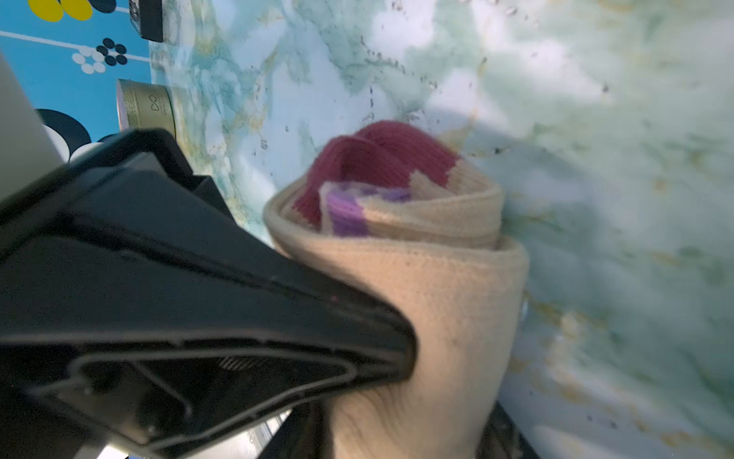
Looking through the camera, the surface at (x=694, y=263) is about two inches away.
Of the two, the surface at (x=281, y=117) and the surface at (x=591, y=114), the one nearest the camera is the surface at (x=591, y=114).
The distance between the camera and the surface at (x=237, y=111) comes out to nine inches.
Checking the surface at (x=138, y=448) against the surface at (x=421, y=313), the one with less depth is the surface at (x=421, y=313).
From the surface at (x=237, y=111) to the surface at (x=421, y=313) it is eight inches.
